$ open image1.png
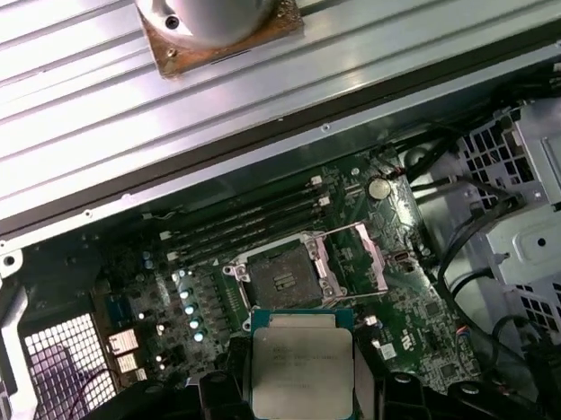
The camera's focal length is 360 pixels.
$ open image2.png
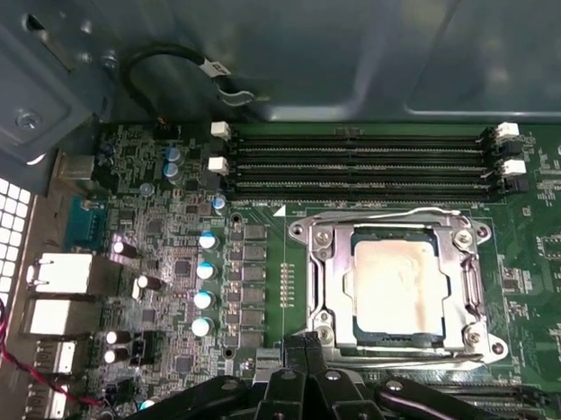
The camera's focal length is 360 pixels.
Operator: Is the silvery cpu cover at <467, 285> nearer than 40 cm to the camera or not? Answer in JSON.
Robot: {"value": true}
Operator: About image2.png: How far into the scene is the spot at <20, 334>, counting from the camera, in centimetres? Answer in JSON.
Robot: {"value_cm": 14.6}
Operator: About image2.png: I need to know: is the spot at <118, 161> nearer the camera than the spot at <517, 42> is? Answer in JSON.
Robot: {"value": false}
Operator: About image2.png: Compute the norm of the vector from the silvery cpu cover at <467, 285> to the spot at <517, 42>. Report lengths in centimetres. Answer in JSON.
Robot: {"value_cm": 10.7}
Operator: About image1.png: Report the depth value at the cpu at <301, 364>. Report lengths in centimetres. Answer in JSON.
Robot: {"value_cm": 14.8}
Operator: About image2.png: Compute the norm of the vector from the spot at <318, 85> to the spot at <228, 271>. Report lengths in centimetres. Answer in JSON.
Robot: {"value_cm": 10.3}
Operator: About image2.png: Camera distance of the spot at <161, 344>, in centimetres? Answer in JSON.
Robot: {"value_cm": 17.0}
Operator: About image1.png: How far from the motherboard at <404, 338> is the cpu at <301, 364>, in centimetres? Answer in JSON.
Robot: {"value_cm": 21.8}
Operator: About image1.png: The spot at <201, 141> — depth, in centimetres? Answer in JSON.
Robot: {"value_cm": 36.6}
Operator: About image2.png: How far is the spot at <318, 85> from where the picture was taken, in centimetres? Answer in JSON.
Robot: {"value_cm": 17.6}
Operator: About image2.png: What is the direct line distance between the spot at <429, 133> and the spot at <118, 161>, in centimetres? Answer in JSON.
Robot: {"value_cm": 17.2}
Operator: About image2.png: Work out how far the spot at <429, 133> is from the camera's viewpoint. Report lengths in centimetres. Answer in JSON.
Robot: {"value_cm": 19.5}
